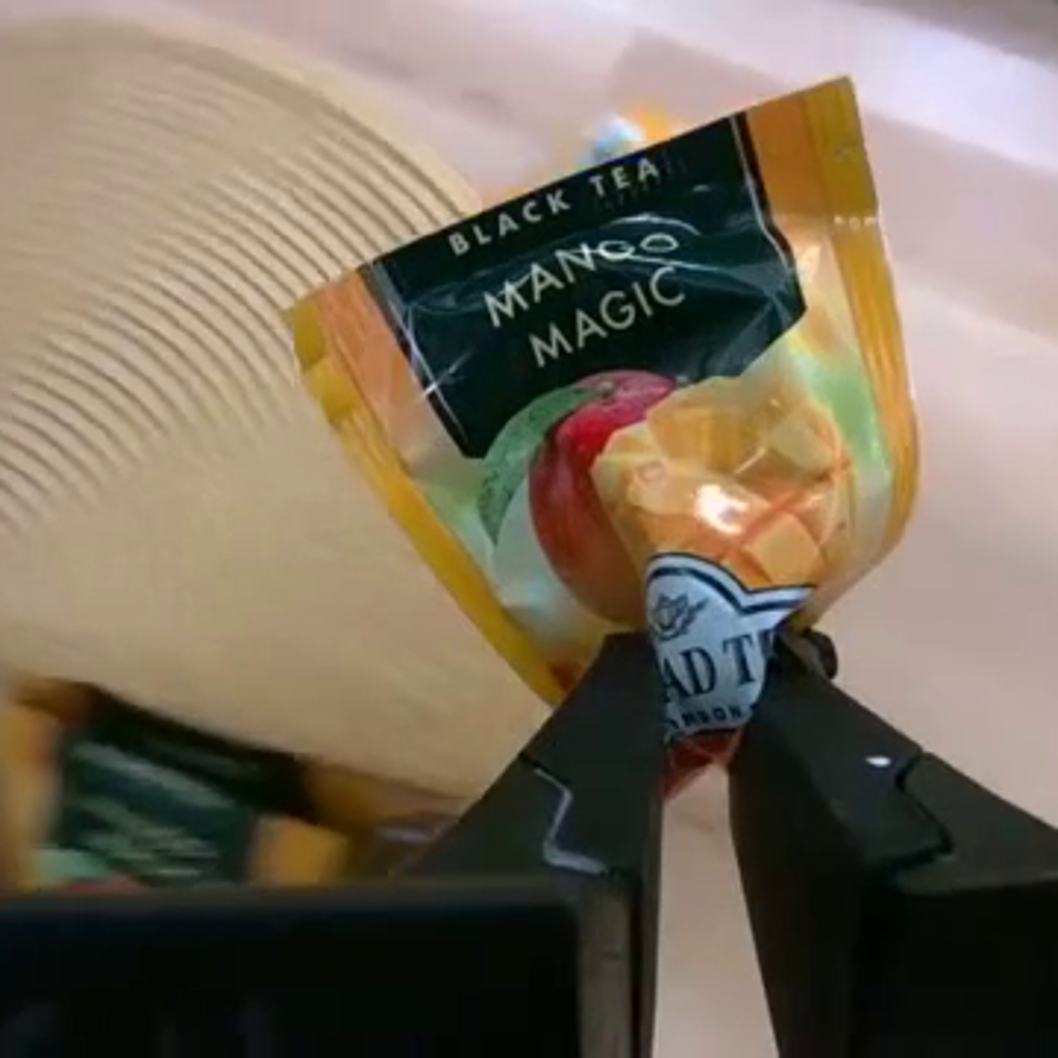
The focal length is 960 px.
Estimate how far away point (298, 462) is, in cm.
24.3
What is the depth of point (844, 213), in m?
0.117
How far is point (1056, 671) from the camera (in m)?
0.217
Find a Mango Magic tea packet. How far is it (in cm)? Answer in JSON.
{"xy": [606, 368], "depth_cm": 11.5}
